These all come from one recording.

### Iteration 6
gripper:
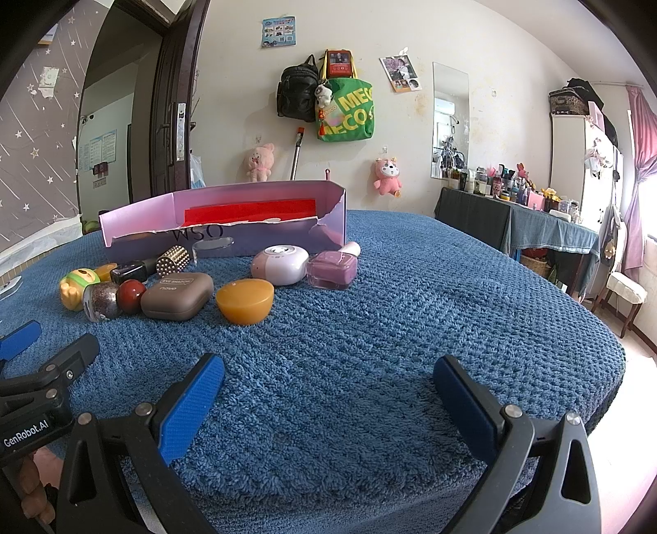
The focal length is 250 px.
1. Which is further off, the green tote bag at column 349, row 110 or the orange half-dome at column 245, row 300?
The green tote bag.
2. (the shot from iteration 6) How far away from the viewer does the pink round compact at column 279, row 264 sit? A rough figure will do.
19 cm.

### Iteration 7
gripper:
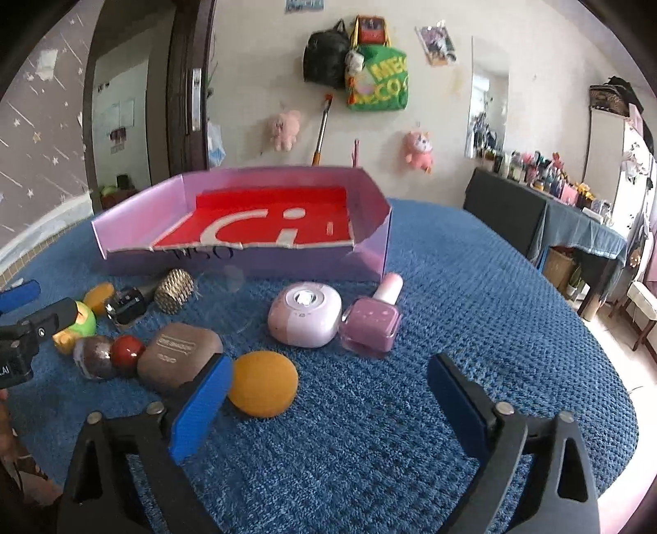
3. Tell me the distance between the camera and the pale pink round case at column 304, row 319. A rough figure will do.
15 cm.
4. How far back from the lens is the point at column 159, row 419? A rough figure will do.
6 cm.
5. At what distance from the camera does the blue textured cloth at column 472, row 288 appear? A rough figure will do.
22 cm.

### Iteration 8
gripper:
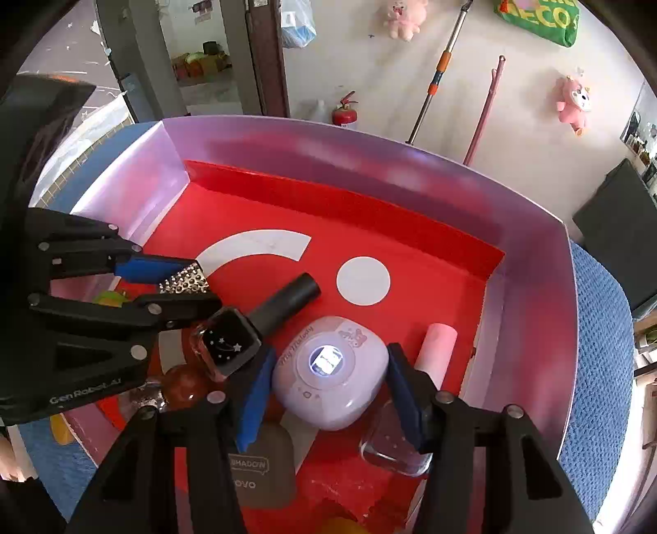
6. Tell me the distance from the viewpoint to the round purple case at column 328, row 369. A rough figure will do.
10 cm.
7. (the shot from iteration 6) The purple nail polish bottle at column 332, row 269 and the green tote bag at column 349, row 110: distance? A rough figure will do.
131 cm.
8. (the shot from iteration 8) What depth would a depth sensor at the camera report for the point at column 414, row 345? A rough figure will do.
13 cm.
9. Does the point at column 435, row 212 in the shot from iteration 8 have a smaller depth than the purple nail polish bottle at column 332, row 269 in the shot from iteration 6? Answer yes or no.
Yes.
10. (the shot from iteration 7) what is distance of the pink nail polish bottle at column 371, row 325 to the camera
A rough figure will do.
15 cm.
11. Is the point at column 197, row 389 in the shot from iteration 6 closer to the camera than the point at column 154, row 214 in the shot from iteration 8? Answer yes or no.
Yes.
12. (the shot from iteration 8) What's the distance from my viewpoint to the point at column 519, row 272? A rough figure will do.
12 cm.
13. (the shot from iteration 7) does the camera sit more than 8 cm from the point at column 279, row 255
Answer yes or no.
Yes.
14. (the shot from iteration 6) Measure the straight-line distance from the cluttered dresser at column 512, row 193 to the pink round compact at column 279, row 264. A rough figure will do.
186 cm.
